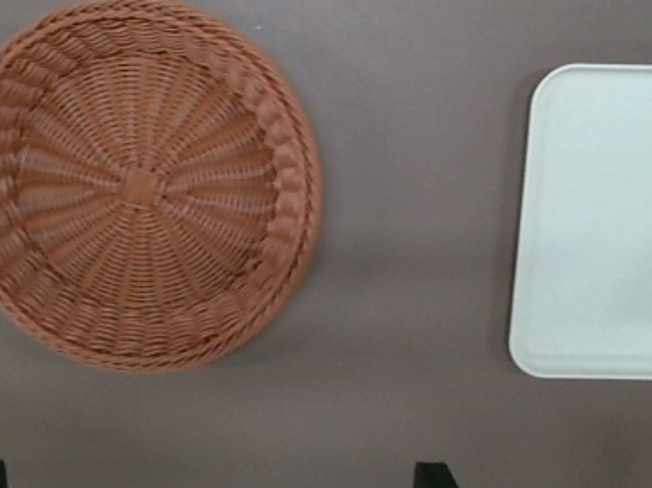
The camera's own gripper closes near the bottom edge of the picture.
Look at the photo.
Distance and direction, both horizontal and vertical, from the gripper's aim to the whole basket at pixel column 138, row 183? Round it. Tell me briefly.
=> Approximately 4 in left and 2 in up.
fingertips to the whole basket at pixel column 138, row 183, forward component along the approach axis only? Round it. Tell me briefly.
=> 17 in ahead.
